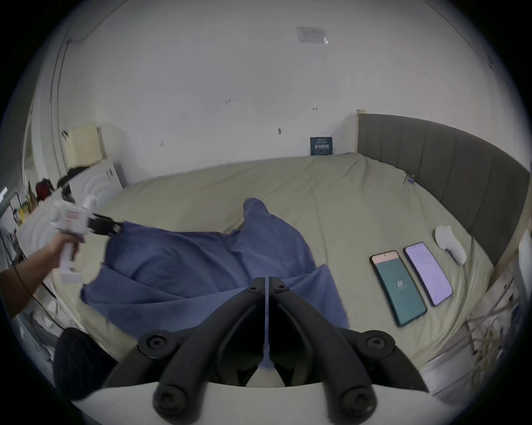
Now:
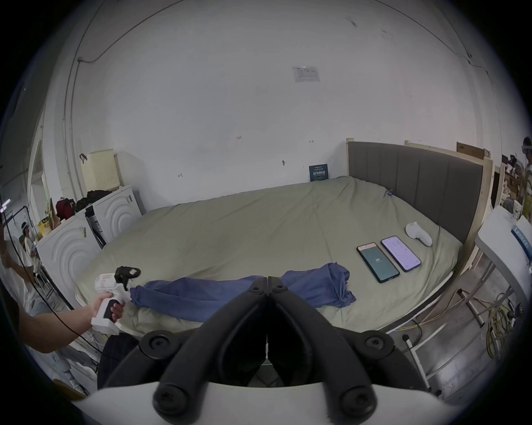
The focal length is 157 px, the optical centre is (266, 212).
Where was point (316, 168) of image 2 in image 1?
[319, 140]
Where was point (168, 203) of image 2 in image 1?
[150, 175]
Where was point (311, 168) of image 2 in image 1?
[312, 139]
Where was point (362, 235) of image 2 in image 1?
[377, 236]
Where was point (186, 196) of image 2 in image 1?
[168, 167]
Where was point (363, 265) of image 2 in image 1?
[377, 291]
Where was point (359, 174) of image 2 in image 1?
[371, 152]
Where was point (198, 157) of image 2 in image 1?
[181, 124]
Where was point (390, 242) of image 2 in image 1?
[416, 253]
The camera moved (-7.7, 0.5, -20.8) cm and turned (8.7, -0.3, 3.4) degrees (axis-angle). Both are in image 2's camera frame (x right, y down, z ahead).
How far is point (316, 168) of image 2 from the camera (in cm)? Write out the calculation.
Same point in image 1: (319, 140)
Lens distortion: too large to triangulate
Estimated depth ≈ 134.2 cm
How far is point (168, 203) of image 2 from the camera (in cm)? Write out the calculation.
Same point in image 1: (150, 175)
Lens distortion: too large to triangulate
Estimated depth ≈ 147.5 cm
